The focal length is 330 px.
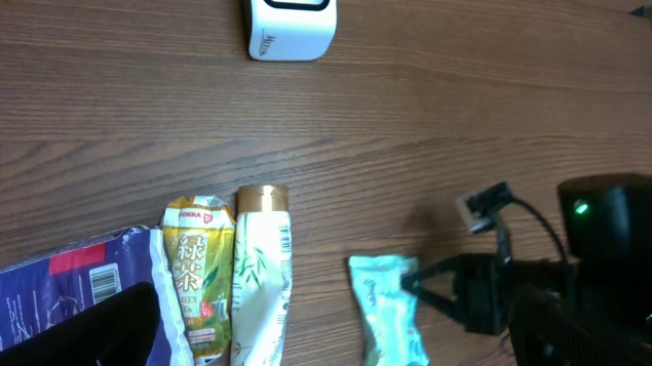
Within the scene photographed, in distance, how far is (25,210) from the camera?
0.278 m

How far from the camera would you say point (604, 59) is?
62.0cm

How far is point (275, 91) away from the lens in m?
0.375

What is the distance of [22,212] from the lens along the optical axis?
0.909ft

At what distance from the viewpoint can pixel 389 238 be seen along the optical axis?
1.301 ft

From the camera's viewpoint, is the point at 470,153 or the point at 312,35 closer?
the point at 312,35

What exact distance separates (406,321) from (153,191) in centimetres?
29.3

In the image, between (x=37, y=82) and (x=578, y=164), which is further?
(x=578, y=164)

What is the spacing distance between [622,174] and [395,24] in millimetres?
322

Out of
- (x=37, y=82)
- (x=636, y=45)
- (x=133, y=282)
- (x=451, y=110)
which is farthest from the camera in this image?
(x=636, y=45)

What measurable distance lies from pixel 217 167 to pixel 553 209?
49.3 centimetres

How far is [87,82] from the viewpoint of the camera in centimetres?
31.0

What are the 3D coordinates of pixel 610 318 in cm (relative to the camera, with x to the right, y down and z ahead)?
(21.1, 10.1, 24.4)

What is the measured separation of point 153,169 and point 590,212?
1.213ft

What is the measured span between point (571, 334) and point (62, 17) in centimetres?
42.7

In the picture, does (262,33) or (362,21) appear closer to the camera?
(262,33)

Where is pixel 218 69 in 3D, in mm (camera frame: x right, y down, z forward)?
(-115, -122, 356)

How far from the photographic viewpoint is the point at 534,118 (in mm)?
523

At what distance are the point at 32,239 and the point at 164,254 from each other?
0.123m

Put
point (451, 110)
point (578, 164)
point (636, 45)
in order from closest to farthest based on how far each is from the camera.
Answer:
1. point (451, 110)
2. point (578, 164)
3. point (636, 45)

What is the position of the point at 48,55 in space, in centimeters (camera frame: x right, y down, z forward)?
(-25.3, -11.6, 30.2)

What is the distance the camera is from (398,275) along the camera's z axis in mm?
374

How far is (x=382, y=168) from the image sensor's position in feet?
1.340
